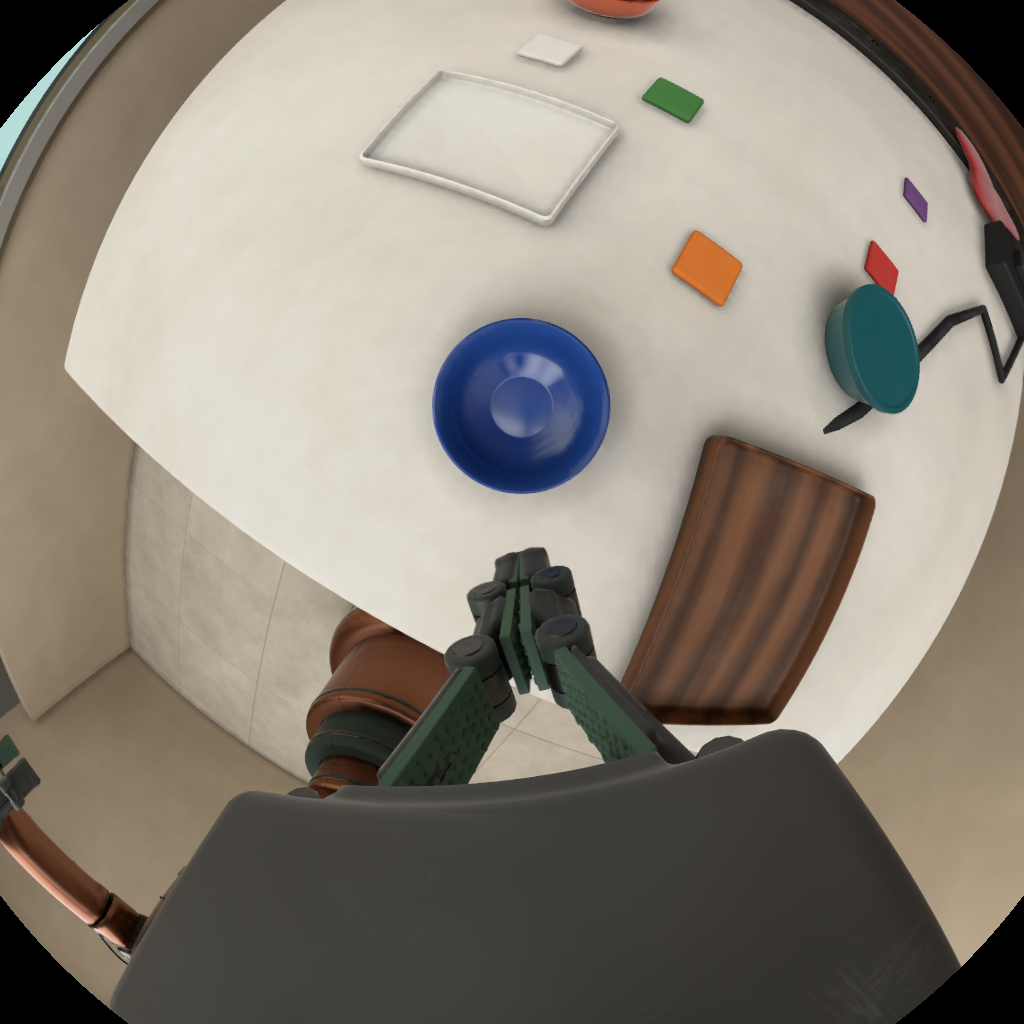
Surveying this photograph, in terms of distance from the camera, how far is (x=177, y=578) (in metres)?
1.20

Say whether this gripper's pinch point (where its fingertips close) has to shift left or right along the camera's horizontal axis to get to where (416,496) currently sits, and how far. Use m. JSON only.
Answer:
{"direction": "left", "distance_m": 0.080}

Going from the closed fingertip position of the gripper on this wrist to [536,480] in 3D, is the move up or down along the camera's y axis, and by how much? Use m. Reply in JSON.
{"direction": "up", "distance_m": 0.054}

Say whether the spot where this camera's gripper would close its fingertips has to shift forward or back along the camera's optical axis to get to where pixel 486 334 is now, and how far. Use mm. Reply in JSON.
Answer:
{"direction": "forward", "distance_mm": 54}

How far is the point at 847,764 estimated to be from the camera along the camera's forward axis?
2.479ft

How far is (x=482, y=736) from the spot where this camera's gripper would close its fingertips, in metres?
0.08

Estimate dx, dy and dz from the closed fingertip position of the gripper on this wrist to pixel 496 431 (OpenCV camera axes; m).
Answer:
(-0.017, -0.091, 0.101)

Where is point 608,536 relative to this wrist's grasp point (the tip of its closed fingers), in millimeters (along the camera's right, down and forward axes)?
(69, -15, 125)

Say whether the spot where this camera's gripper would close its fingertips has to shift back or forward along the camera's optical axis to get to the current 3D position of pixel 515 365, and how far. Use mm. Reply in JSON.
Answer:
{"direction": "forward", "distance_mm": 87}

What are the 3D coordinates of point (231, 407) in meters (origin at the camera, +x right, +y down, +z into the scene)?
(-0.254, -0.095, 0.277)

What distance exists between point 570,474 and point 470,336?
10.5 centimetres

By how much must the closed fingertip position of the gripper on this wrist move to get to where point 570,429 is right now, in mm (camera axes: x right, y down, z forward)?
(34, -91, 93)

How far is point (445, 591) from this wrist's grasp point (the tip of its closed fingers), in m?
0.16

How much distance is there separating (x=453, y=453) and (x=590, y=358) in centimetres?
10.3

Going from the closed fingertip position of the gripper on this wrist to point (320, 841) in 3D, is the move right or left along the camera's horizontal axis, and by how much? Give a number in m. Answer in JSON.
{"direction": "left", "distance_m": 0.031}

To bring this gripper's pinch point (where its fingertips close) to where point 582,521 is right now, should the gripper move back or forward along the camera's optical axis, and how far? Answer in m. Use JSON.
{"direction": "forward", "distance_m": 0.123}

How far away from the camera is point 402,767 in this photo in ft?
0.22

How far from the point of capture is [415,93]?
186 mm

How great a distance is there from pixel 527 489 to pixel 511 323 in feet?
0.34

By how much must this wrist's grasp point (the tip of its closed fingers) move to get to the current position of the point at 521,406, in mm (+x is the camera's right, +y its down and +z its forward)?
(0, -108, 97)
